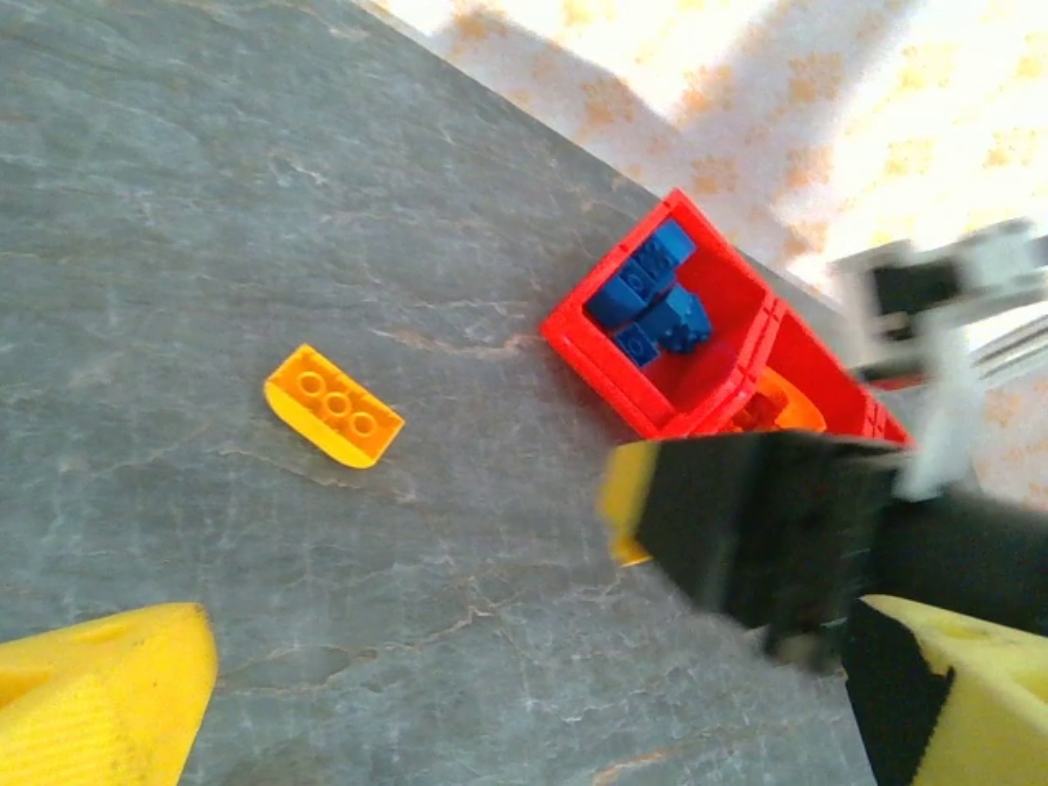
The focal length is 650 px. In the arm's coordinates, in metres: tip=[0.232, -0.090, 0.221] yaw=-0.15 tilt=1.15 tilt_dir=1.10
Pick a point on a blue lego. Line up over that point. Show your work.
Blue lego: pixel (631, 339)
Going straight down, the gripper lands at: (211, 749)
Error right in the image ≈ 0.218 m
Error up in the image ≈ 0.274 m
Image right, in the arm's axes = (cos(yaw), sin(yaw)) = (cos(-0.15), sin(-0.15)) = (0.989, -0.149)
Image up, in the arm's axes = (-sin(yaw), cos(yaw)) = (0.149, 0.989)
Move = error right × image right + error up × image up = 0.218 × (0.989, -0.149) + 0.274 × (0.149, 0.989) = (0.256, 0.239) m
Target = tip + move = (0.232, -0.090) + (0.256, 0.239) = (0.488, 0.149) m
Distance to move = √(0.256² + 0.239²) = 0.350 m
Lined up before the move (within 0.02 m)? 0.350 ≥ 0.02, so no
